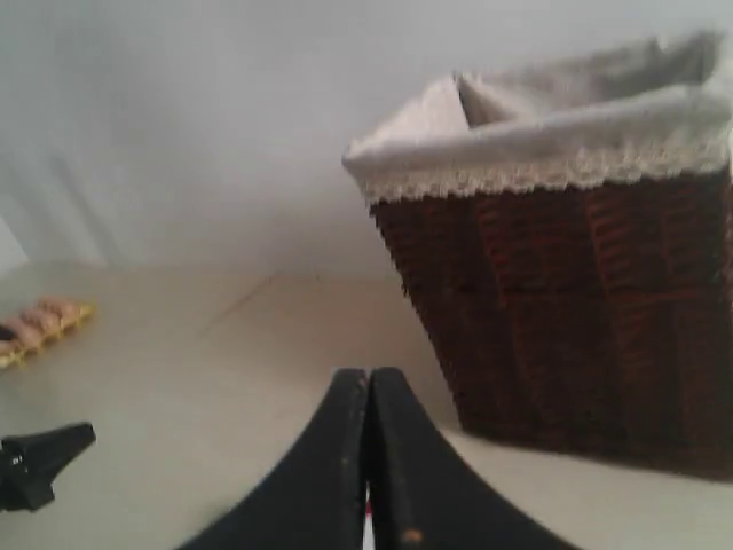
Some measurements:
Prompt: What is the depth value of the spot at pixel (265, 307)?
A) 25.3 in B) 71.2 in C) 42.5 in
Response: C)

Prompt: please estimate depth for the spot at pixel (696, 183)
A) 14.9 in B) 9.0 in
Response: A)

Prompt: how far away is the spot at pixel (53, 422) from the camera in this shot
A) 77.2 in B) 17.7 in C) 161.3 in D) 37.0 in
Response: D)

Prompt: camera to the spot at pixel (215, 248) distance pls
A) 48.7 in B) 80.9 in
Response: A)

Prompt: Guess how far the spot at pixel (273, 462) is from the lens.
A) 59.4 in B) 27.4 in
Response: B)

